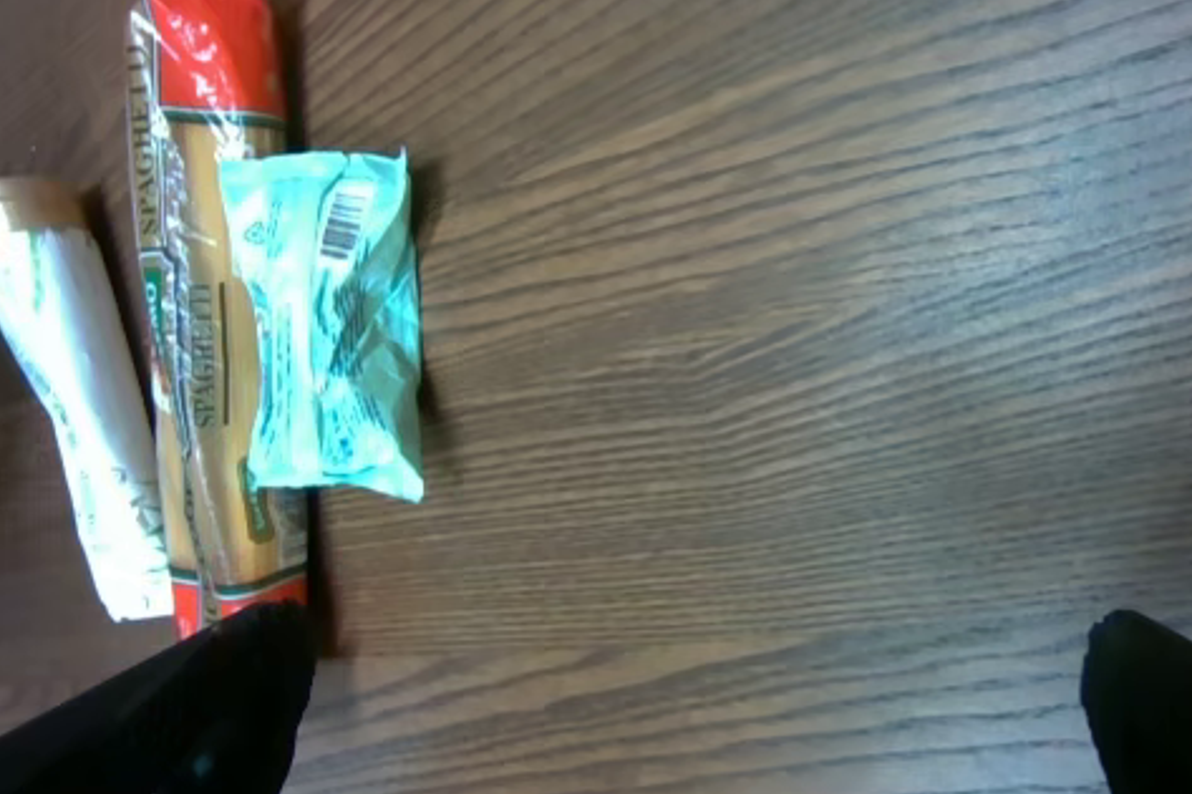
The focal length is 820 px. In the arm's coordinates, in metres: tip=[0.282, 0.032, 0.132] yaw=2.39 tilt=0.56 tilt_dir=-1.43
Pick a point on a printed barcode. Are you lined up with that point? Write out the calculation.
Printed barcode: at (349, 200)
Going straight down, the gripper lands at: (931, 439)
Offset right in the image ≈ -0.197 m
Offset up in the image ≈ 0.070 m
Image right, in the arm's axes = (cos(yaw), sin(yaw)) = (cos(2.39), sin(2.39)) = (-0.731, 0.683)
Image up, in the arm's axes = (-sin(yaw), cos(yaw)) = (-0.683, -0.731)
Move = offset right × image right + offset up × image up = -0.197 × (-0.731, 0.683) + 0.070 × (-0.683, -0.731) = (0.096, -0.186) m
Goal = tip + move = (0.282, 0.032) + (0.096, -0.186) = (0.378, -0.154) m
Distance to move = √(0.096² + (-0.186)²) = 0.209 m
Lined up (within 0.02 m)? 0.209 ≥ 0.02, so no
